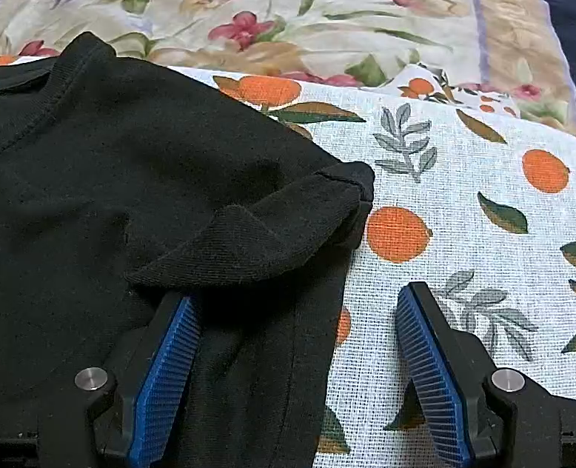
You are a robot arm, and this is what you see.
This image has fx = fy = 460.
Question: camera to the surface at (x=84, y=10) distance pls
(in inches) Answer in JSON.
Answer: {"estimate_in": 22.7}

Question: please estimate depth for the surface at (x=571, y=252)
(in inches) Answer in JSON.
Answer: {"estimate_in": 5.3}

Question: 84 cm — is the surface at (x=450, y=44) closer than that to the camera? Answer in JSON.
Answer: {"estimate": true}

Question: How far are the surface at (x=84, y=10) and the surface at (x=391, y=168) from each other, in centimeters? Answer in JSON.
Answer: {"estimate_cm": 62.4}

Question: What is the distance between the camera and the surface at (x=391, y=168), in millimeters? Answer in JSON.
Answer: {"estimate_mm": 155}

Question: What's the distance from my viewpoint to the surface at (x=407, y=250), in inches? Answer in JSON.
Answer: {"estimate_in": 5.4}

